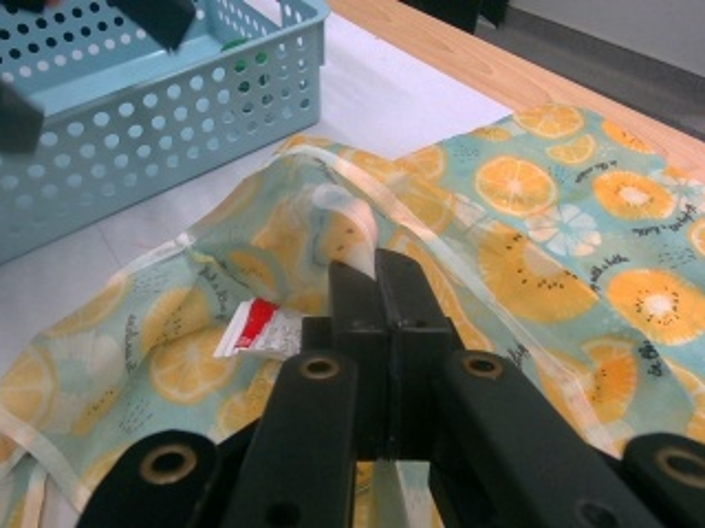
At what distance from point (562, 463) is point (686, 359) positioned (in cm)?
22.9

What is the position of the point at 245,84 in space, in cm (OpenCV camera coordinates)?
(-6.9, -11.6, 30.4)

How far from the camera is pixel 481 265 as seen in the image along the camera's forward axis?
0.629 ft

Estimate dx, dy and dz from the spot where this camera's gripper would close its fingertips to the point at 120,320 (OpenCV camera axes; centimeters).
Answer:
(-11.0, 1.7, 10.1)

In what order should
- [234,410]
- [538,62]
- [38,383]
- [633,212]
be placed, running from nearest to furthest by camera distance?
[38,383] → [234,410] → [633,212] → [538,62]

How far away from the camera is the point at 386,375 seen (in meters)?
0.08

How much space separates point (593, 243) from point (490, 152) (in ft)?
0.29

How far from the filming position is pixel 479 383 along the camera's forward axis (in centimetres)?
7.0

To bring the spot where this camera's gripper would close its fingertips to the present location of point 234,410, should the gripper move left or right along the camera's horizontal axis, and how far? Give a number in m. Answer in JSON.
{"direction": "left", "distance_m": 0.058}

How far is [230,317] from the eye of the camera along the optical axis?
0.25 metres

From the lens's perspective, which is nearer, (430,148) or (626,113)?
(430,148)

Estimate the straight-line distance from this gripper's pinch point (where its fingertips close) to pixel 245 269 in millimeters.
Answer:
118

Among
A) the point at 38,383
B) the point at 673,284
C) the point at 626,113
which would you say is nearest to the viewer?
the point at 38,383

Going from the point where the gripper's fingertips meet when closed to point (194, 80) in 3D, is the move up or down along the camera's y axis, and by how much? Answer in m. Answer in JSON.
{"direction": "up", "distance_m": 0.118}

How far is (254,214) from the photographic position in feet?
0.66

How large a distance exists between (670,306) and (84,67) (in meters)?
0.48

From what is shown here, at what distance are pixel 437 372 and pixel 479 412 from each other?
1.3 cm

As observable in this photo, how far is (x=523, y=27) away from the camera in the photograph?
1.76m

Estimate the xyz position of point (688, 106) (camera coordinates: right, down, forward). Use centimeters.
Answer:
(98.7, -46.4, 145.6)

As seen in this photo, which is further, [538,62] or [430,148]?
[538,62]

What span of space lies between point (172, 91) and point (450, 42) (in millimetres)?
308

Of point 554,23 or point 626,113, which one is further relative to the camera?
point 554,23

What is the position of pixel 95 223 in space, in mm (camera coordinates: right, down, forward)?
(-170, -27, 306)

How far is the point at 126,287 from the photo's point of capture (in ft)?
0.73

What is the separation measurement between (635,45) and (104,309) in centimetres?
177.2

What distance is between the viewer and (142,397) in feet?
0.74

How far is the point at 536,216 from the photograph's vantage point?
29.6 cm
